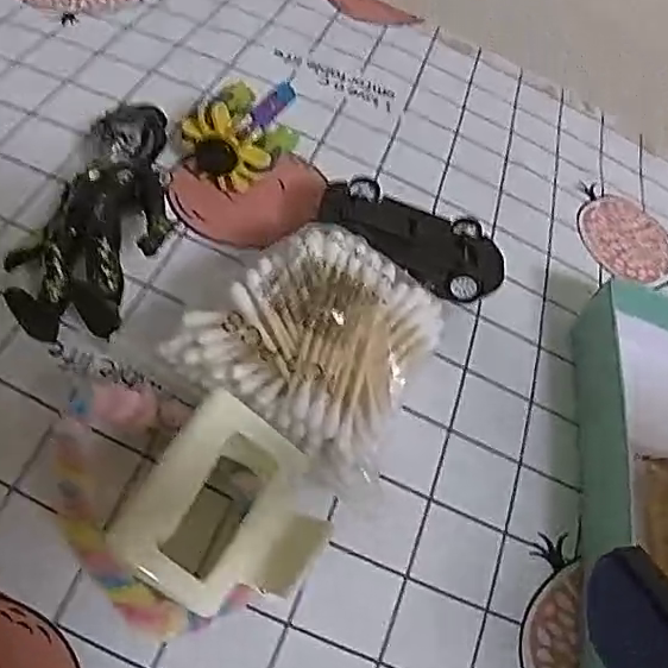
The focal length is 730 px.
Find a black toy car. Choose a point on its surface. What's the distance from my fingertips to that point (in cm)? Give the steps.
Where the fingertips would meet: pixel (272, 535), depth ≈ 13.1 cm
Black toy car: pixel (415, 238), depth ≈ 26.0 cm
Forward = object depth - fingertip depth = 26.0 - 13.1 = 12.9 cm
Right of the fingertips ≈ 5.1 cm
Down from the fingertips ≈ -7.3 cm
Distance = √(forward² + right² + down²) = √(12.9² + 5.1² + (-7.3)²) = 15.7 cm
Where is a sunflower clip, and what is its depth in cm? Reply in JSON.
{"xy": [228, 145], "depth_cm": 26.5}
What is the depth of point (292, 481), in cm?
18.8
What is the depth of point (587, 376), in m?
0.263
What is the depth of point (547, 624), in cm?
21.1
